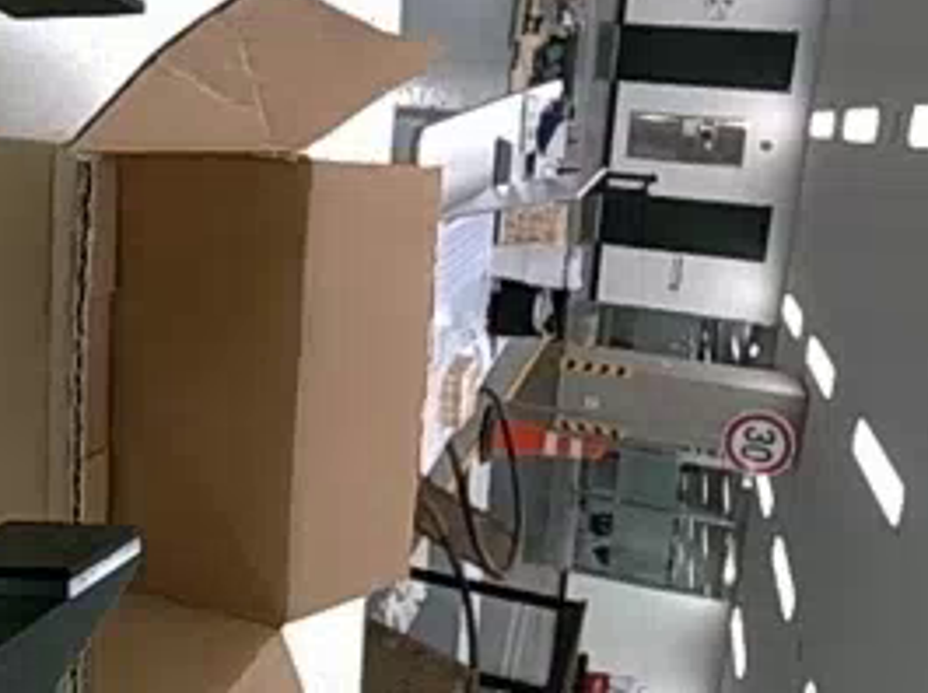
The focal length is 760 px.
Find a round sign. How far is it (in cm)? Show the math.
Position in the image: (758, 435)
Edge pixels: (726, 442), (796, 442)
Apparent span = 796 - 726 = 70 px
True span ≈ 44.2 cm
Depth = focal length × true span / apparent span = 760 × 44.2 / 70 = 479.9 cm
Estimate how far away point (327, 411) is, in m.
0.35
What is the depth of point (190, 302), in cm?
35.2
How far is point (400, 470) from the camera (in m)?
0.40
